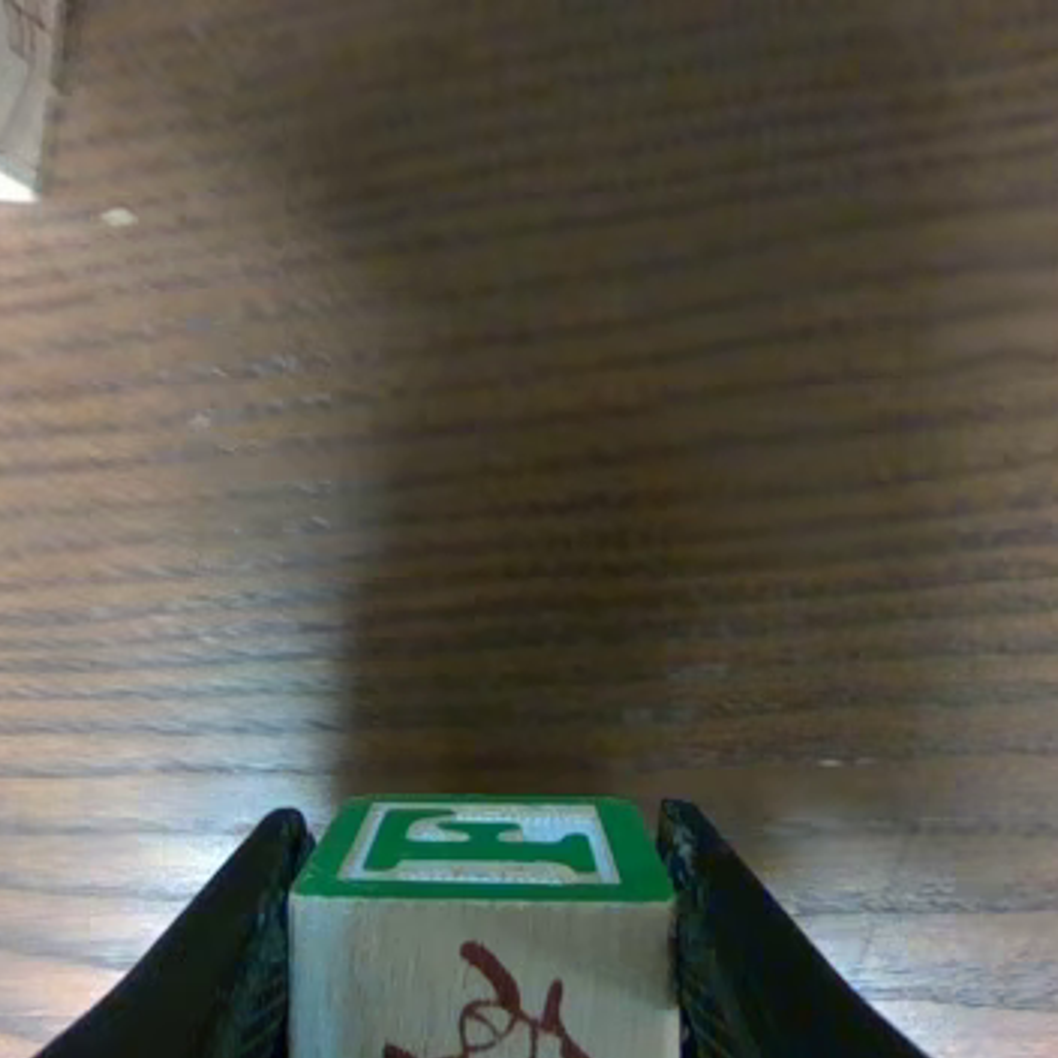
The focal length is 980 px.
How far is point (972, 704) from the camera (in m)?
0.106
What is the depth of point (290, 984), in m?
0.076
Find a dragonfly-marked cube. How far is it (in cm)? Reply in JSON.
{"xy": [479, 903], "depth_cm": 7.4}
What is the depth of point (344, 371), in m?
0.113
